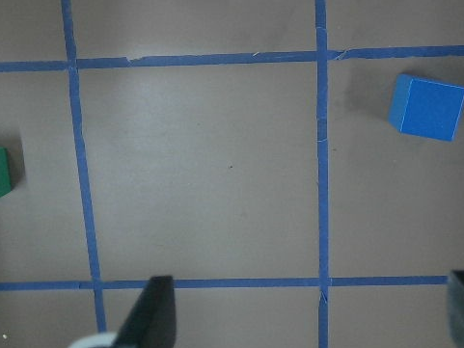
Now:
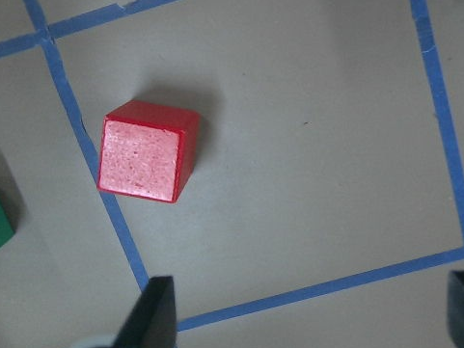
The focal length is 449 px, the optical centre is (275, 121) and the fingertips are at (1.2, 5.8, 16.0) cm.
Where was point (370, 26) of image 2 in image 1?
[288, 115]
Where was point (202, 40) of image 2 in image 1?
[176, 95]
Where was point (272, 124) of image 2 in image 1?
[208, 162]
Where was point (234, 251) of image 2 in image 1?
[161, 241]
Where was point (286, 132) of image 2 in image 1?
[217, 170]
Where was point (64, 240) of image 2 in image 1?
[44, 204]
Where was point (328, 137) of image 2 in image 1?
[243, 180]
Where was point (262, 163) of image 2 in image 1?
[196, 186]
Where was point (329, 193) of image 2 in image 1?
[236, 218]
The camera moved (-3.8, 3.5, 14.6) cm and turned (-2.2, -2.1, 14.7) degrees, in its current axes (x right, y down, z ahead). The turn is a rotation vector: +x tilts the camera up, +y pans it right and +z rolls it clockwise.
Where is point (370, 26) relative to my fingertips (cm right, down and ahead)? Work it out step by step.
In image 1: (288, 115)
Lens distortion: small
Without the rotation = (288, 115) rotated by (2.2, 2.1, -14.7) degrees = (300, 93)
Shift in x = 300 - 370 = -70 px
Pixels from centre = 300 - 275 = 25 px
Depth = (focal length · move right - pixels from centre · move ahead) / shift = (449 · (-3.8) - 25 · 14.6) / (-70) = (-1706.2 - 365) / (-70) = -2071.2 / (-70) = 29.6 cm
Right of the camera = (x - centre x) · depth / focal length = (370 - 275) · 29.6 / 449 = 6.3 cm
Down from the camera = (y - centre y) · depth / focal length = (26 - 121) · 29.6 / 449 = -6.3 cm
From the fingertips = (right, down, depth) - fingertips = (6.3, -6.3, 29.6) - (1.2, 5.8, 16.0) = (5.1, -12.1, 13.6) cm
Between the fingers? no
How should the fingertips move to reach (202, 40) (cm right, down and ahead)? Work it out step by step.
In image 1: (176, 95)
Lens distortion: small
Without the rotation = (176, 95) rotated by (2.2, 2.1, -14.7) degrees = (187, 102)
Shift in y = 102 - 40 = 62 px
Pixels from centre = 102 - 121 = -19 px
Depth = (focal length · move down - pixels from centre · move ahead) / shift = (449 · 3.5 - (-19) · 14.6) / 62 = (1571.5 - (-277.4)) / 62 = 1848.9 / 62 = 29.8 cm
Right of the camera = (x - centre x) · depth / focal length = (202 - 275) · 29.8 / 449 = -4.8 cm
Down from the camera = (y - centre y) · depth / focal length = (40 - 121) · 29.8 / 449 = -5.4 cm
From the fingertips = (right, down, depth) - fingertips = (-4.8, -5.4, 29.8) - (1.2, 5.8, 16.0) = (-6.0, -11.2, 13.8) cm
Between the fingers? no
